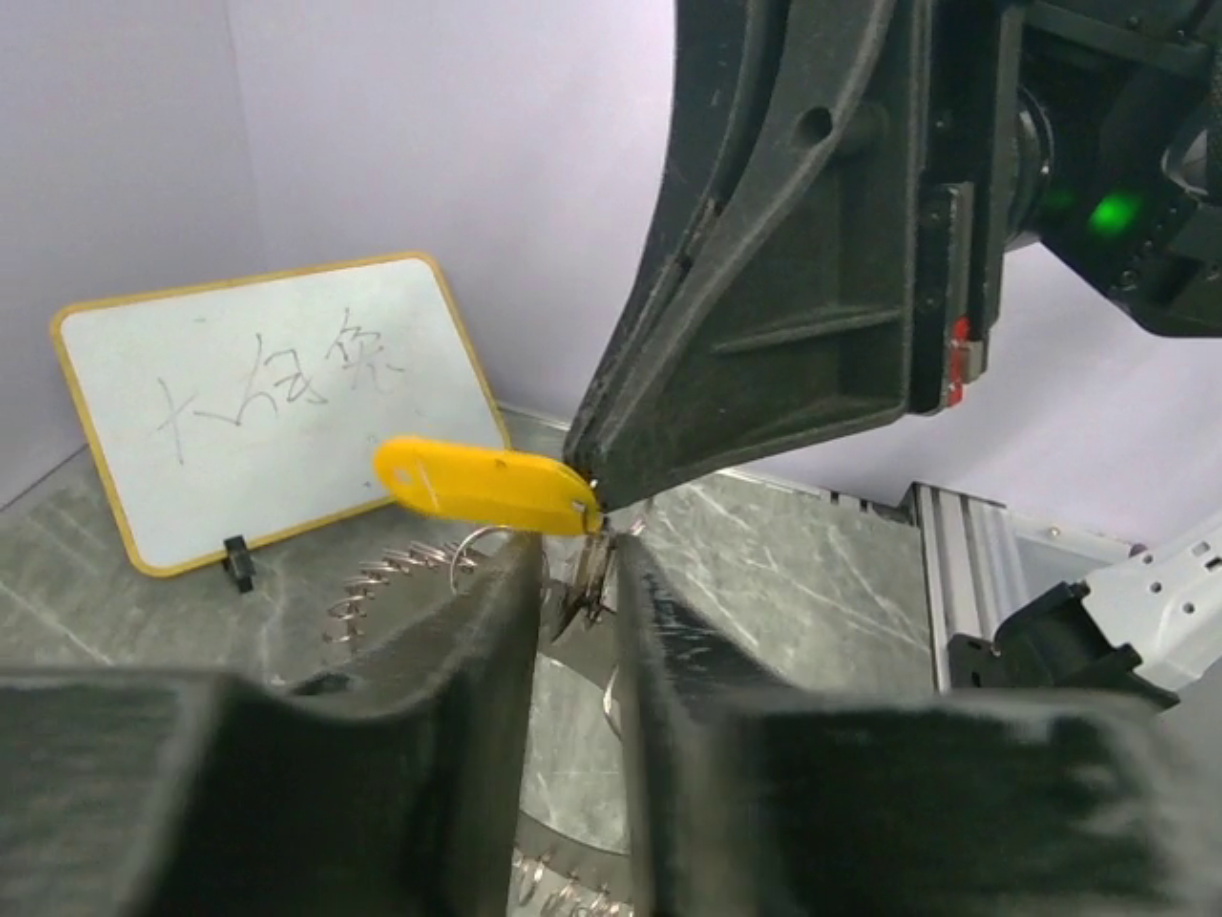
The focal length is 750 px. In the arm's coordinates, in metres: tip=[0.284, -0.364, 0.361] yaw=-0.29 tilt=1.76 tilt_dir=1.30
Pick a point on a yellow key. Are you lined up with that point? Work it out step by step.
Yellow key: at (524, 491)
Spot straight below the gripper: (615, 557)
Gap right in the picture ≈ -0.019 m
Gap up in the picture ≈ 0.003 m
Picture right, in the arm's axes = (cos(yaw), sin(yaw)) = (cos(-0.29), sin(-0.29)) = (0.958, -0.286)
Picture up, in the arm's axes = (-sin(yaw), cos(yaw)) = (0.286, 0.958)
Move = gap right * picture right + gap up * picture up = -0.019 * (0.958, -0.286) + 0.003 * (0.286, 0.958) = (-0.017, 0.008) m
Target = tip + move = (0.284, -0.364) + (-0.017, 0.008) = (0.267, -0.356) m
Distance to move = sqrt((-0.017)^2 + 0.008^2) = 0.019 m
Lined up (within 0.02 m)? 0.019 < 0.02, so yes
